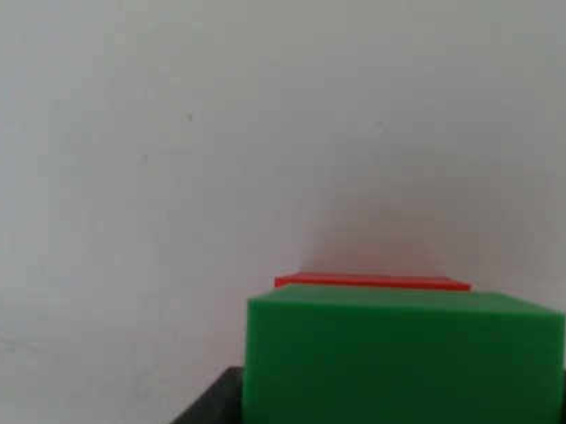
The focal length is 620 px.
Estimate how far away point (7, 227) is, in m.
0.211
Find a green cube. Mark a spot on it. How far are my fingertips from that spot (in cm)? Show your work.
Where the fingertips would meet: pixel (392, 413), depth ≈ 11.9 cm
Green cube: pixel (405, 379), depth ≈ 10.3 cm
Forward = object depth - fingertip depth = 10.3 - 11.9 = -1.6 cm
Right of the fingertips ≈ 0.1 cm
Down from the fingertips ≈ -1.0 cm
Total distance = √(forward² + right² + down²) = √((-1.6)² + 0.1² + (-1.0)²) = 1.9 cm
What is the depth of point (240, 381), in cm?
10.8
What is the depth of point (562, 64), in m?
0.213
